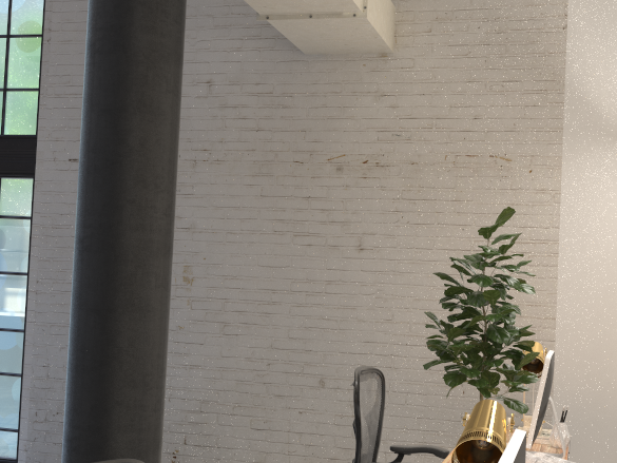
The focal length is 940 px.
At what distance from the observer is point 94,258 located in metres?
4.92

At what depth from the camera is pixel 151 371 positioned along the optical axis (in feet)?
16.3

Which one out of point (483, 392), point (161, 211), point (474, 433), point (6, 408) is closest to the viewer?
point (474, 433)

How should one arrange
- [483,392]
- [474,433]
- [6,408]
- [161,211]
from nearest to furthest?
1. [474,433]
2. [483,392]
3. [161,211]
4. [6,408]

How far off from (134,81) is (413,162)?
6.17 ft

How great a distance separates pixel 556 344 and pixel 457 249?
83 cm

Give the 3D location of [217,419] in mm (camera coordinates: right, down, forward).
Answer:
(-598, 1240, 6172)

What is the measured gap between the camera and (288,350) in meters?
6.07

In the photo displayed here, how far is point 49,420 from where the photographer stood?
6.52 metres

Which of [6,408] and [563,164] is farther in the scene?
[6,408]

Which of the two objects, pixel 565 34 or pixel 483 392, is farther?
pixel 565 34

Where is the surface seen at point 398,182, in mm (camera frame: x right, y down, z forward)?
(571, -308, 5938)

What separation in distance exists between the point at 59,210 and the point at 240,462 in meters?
2.17

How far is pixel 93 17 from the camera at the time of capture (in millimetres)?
5057

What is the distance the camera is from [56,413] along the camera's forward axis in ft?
21.4

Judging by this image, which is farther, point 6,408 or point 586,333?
point 6,408

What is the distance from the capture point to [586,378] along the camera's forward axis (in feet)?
18.1

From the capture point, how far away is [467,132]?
583 centimetres

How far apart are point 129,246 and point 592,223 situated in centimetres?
273

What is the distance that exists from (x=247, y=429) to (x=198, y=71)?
242cm

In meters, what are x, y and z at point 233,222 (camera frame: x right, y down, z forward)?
(-0.50, -0.06, 6.24)

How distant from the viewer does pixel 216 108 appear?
6327mm

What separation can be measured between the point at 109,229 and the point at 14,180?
2.52m
